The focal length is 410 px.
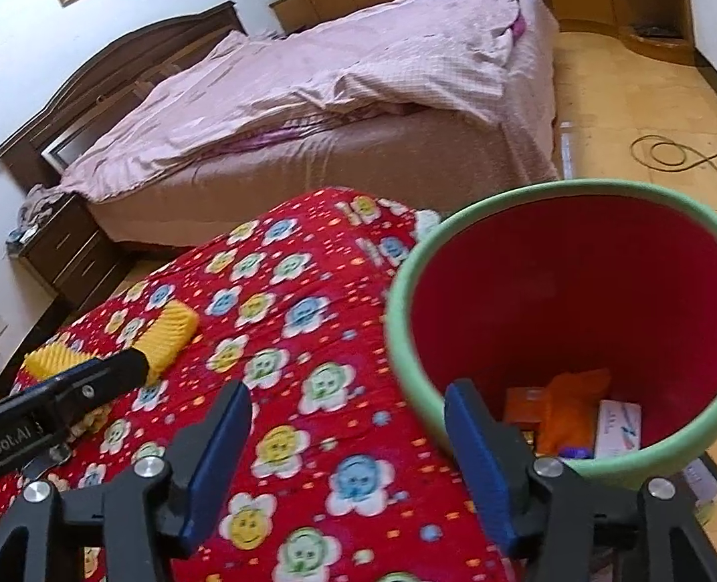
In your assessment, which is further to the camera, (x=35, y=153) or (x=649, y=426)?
(x=35, y=153)

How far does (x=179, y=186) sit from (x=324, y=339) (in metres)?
1.127

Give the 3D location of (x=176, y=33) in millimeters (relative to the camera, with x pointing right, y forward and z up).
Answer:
(-1232, 2199, 1756)

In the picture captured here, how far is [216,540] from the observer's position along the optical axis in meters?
0.207

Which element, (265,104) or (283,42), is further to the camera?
(283,42)

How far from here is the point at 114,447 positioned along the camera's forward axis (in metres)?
0.291

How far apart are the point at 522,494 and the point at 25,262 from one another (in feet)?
6.926

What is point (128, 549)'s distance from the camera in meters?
0.052

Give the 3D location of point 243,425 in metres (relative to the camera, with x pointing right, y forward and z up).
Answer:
(-0.032, 0.107, -0.037)

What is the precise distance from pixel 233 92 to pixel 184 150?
1.727 feet

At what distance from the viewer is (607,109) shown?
4.485ft

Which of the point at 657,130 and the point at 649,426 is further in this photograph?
the point at 657,130

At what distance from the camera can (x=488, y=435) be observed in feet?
0.294

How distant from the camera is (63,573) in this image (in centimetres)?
4.8

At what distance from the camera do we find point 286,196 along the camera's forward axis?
1.031 metres

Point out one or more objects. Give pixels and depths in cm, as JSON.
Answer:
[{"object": "dark nightstand", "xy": [77, 254], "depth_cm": 162.6}, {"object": "red flowered cloth", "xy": [290, 407], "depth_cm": 26.1}]

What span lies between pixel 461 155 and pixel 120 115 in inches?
83.81

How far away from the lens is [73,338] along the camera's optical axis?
46.4cm
